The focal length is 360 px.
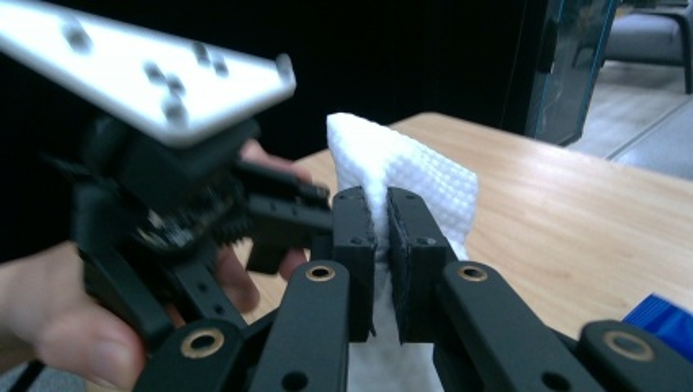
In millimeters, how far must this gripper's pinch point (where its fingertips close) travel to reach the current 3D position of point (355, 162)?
20

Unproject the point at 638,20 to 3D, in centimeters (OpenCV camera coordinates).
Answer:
(204.9, -122.8, 247.0)

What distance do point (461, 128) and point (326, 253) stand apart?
56.9 centimetres

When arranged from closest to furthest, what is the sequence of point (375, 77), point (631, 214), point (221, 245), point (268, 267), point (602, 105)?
point (221, 245), point (268, 267), point (631, 214), point (375, 77), point (602, 105)

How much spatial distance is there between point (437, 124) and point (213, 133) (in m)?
0.564

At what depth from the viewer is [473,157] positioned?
50.5cm

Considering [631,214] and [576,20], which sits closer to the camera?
[631,214]

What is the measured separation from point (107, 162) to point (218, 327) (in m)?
0.076

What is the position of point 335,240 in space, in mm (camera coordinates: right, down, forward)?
(-2, 10, 77)

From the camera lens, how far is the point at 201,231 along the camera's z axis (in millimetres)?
128

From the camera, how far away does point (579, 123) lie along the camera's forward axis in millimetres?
1790

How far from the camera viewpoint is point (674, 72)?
286.9cm

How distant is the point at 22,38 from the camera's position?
0.084 metres

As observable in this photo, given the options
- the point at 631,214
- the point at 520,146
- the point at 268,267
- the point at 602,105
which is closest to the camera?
the point at 268,267

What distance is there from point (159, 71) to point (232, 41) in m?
0.997

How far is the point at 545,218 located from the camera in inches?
14.67

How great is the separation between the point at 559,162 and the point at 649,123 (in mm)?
2252

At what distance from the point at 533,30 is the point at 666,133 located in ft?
4.541

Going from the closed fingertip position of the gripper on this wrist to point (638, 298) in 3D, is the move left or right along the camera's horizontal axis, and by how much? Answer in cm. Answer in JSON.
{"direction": "right", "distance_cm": 22.1}

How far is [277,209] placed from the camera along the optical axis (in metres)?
0.157

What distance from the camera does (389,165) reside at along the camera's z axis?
0.382 feet

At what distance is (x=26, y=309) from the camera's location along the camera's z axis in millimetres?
141

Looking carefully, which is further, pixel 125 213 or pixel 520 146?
pixel 520 146

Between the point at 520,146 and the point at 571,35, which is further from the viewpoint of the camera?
the point at 571,35

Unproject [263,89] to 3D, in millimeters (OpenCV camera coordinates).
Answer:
(-26, -34, 114)

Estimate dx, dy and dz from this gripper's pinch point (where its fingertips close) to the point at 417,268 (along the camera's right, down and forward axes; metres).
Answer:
(0.006, 0.009, -0.038)

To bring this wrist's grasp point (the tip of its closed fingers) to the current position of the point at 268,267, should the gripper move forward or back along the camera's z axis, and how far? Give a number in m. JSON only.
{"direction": "forward", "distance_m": 0.071}
